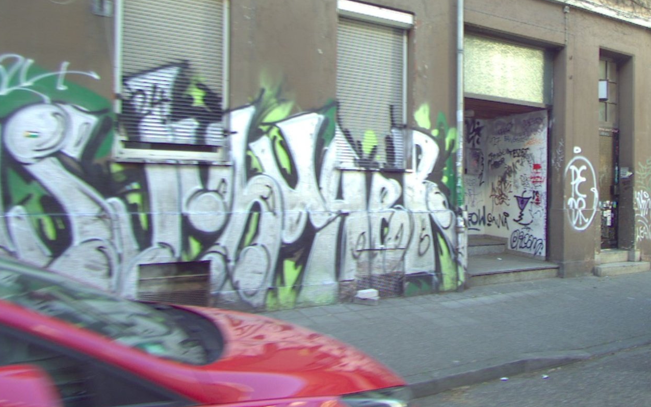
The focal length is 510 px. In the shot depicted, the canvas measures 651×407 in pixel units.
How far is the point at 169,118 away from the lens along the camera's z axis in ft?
18.6

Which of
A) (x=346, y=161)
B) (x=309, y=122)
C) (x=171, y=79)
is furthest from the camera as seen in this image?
(x=346, y=161)

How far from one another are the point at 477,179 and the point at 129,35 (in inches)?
266

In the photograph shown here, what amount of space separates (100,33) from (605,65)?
880 cm

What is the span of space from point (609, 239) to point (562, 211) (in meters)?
1.78

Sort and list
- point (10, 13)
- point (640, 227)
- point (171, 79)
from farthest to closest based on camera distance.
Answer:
1. point (640, 227)
2. point (171, 79)
3. point (10, 13)

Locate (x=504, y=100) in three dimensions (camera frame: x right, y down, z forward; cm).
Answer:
(289, -160, 798)

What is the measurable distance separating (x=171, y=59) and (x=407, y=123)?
308 cm

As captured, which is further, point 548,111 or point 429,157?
point 548,111

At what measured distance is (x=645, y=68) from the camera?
9.13m

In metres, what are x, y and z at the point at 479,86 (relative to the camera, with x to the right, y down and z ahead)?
(2.37, -1.75, 7.66)

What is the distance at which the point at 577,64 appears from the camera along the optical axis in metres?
8.30

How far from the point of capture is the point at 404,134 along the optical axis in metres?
6.92

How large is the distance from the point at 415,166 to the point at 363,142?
0.81 meters

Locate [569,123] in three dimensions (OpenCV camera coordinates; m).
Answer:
(4.07, -1.28, 8.17)

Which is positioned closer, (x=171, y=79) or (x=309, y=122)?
(x=171, y=79)

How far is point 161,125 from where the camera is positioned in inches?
222

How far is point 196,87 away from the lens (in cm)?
584

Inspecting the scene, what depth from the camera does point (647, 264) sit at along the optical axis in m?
8.97

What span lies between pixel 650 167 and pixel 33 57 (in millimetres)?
9867

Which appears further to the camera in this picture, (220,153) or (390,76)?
(390,76)

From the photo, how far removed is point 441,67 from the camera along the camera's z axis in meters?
7.03

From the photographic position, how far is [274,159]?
600 centimetres
